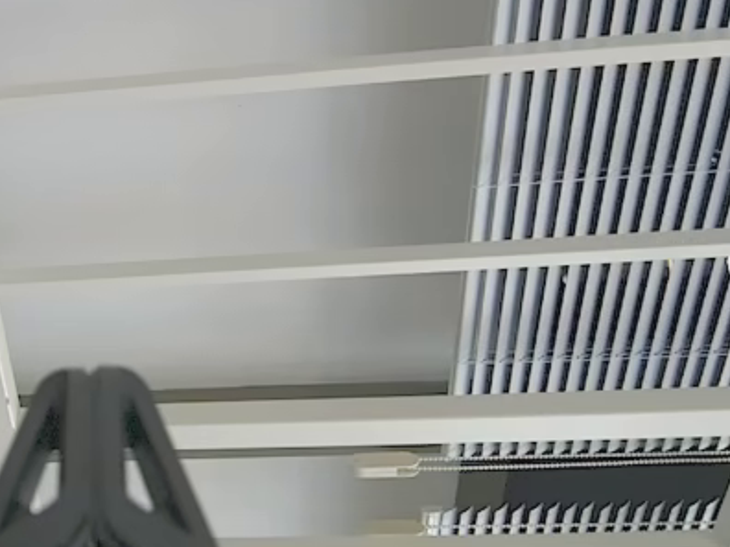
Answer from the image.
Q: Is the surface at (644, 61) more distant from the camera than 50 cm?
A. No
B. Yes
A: B
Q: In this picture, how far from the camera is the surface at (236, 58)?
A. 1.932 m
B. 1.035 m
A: B
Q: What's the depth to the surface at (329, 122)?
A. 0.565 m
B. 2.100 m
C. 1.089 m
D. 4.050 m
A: C
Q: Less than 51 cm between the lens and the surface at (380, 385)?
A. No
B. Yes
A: A
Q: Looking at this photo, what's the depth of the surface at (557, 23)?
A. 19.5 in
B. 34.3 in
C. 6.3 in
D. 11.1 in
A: B
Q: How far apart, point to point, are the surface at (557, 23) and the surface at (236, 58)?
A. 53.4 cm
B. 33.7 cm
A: B
